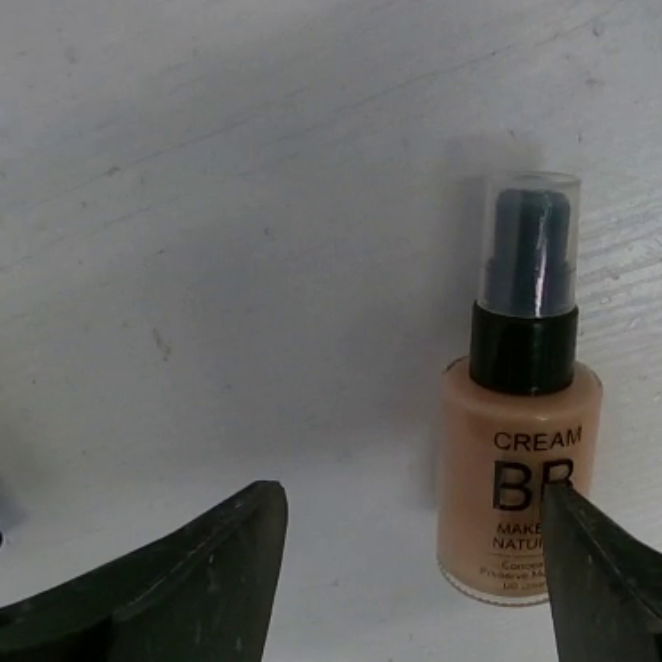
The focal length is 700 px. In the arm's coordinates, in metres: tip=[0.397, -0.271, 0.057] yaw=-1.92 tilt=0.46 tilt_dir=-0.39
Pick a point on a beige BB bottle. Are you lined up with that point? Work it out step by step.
Beige BB bottle: at (522, 403)
Spot straight below the gripper: (412, 426)
Offset right in the image ≈ 0.023 m
Offset up in the image ≈ 0.020 m
Image right, in the arm's axes = (cos(yaw), sin(yaw)) = (cos(-1.92), sin(-1.92)) = (-0.342, -0.940)
Image up, in the arm's axes = (-sin(yaw), cos(yaw)) = (0.940, -0.342)
Move = offset right · image right + offset up · image up = 0.023 · (-0.342, -0.940) + 0.020 · (0.940, -0.342) = (0.011, -0.028) m
Goal = tip + move = (0.397, -0.271) + (0.011, -0.028) = (0.408, -0.299) m
Length of the move = √(0.011² + (-0.028)²) = 0.030 m
Lined up (within 0.02 m)? 0.030 ≥ 0.02, so no
